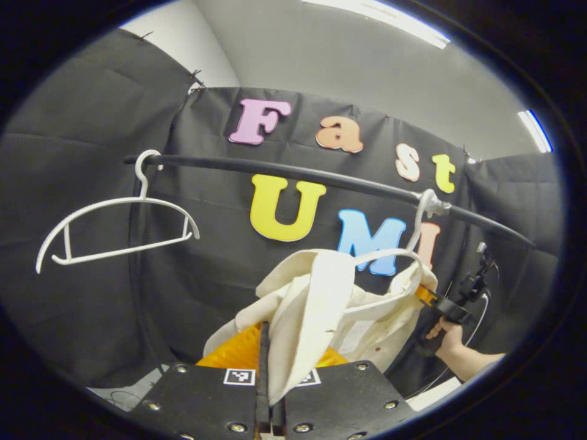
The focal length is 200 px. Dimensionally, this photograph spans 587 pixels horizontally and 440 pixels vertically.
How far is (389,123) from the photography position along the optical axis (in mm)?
966

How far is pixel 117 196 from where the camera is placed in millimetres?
619

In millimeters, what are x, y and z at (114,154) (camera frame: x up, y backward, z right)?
(345, -546, -788)

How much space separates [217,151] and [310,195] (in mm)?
525

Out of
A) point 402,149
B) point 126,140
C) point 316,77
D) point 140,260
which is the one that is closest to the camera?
point 126,140

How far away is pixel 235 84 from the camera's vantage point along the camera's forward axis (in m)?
2.110

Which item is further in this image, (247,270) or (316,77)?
(316,77)

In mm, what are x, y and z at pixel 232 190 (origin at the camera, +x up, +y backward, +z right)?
(154, -860, -278)

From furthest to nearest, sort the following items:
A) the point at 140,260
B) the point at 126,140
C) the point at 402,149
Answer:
the point at 402,149 > the point at 140,260 > the point at 126,140

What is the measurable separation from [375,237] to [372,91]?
2.221m

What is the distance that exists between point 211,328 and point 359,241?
891 millimetres

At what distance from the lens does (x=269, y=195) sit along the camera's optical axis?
87.4 centimetres

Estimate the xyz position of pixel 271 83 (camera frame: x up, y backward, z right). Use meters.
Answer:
(2.256, -2.168, -0.242)

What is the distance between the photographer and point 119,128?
0.522 m

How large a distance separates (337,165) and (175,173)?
2.680 feet

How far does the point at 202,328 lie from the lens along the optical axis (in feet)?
2.599

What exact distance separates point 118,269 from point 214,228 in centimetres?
56.9

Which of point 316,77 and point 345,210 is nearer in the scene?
point 345,210

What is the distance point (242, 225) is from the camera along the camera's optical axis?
0.853 metres

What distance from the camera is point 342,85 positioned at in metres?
1.879

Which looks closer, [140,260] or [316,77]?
[140,260]

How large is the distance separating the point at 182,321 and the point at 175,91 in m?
1.525

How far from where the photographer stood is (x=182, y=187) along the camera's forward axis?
0.827 m
